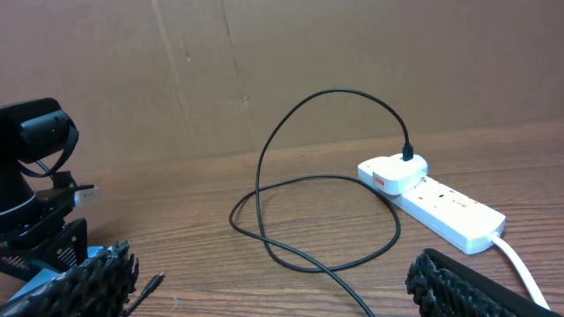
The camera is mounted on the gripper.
Distance from camera to pixel <187, 147> minus distance to pixel <263, 56>: what is it?
about 4 inches

From the camera's point of view, is pixel <549, 44> or pixel <437, 224> farther away?
pixel <549, 44>

How far is pixel <263, 56> to pixel <128, 38>?
about 12 inches

Determine whether pixel <128, 38> is positioned at a distance of less than 10 inches from the camera.
no

Measure pixel <187, 147> to pixel <549, 44>, straight line.
about 29 inches

In this picture, how far from the camera is pixel <146, 92>?
about 25 inches

is pixel <470, 257> further away than 16 inches from cam
no

